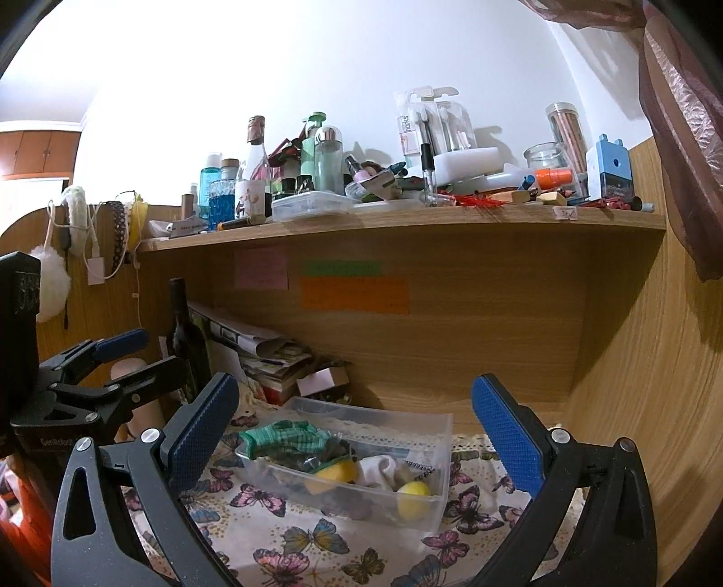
depth at the surface at column 557, row 349 - 0.379 meters
the surface at column 270, row 378 camera distance - 0.463 meters
deeper of the surface at column 217, row 324 and the surface at column 505, row 444 - the surface at column 217, row 324
distance camera to the surface at column 206, row 92 - 0.568 meters
the surface at column 276, row 190 distance to camera - 0.347 meters
the surface at column 225, row 153 range from camera - 0.570 meters
d(the surface at column 217, row 324, the surface at column 557, row 349) - 0.600 meters
